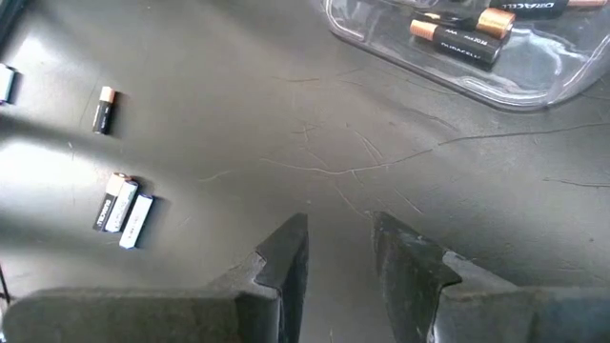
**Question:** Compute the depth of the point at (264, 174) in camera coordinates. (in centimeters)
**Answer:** 19.7 cm

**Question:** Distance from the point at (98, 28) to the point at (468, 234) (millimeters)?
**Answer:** 396 mm

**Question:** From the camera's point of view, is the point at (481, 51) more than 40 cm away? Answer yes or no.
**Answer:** no

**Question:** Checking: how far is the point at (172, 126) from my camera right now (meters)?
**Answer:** 0.246 m

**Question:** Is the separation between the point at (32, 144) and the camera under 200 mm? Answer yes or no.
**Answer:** no

